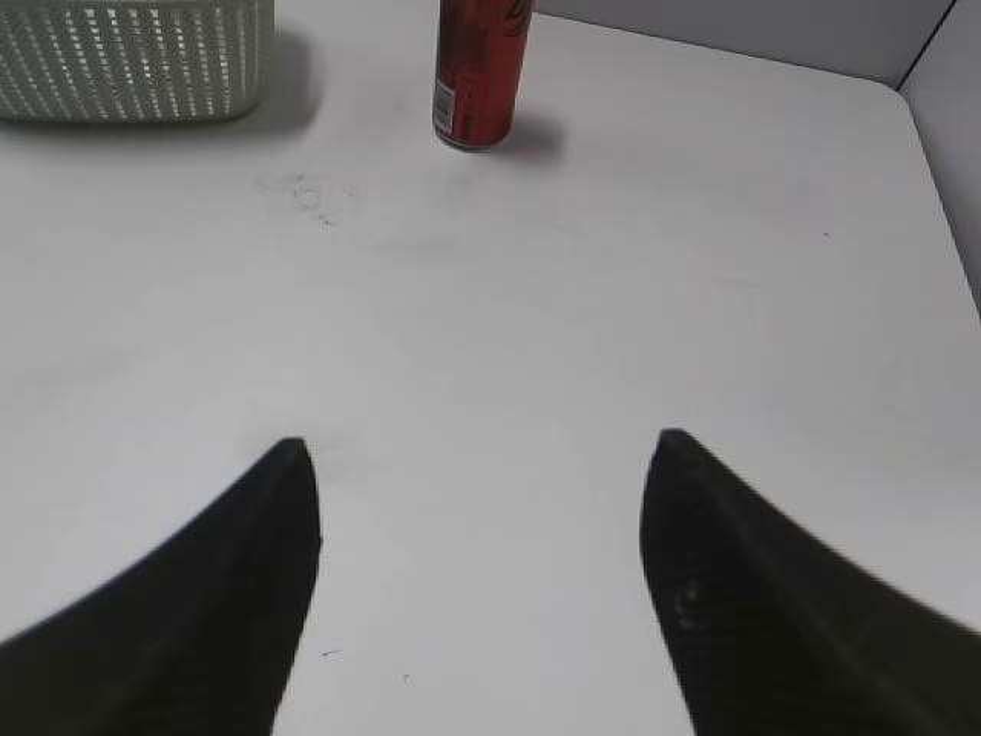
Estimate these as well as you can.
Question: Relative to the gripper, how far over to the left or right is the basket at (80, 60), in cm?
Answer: Left by 22.1 centimetres

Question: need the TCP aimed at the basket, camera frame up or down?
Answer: Up

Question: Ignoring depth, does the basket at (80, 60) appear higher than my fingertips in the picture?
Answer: Yes

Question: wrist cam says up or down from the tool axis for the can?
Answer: Up

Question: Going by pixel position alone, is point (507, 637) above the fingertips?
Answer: No

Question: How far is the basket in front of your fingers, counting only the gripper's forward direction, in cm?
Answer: 35.9 centimetres

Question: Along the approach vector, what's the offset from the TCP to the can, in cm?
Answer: 37.4 centimetres

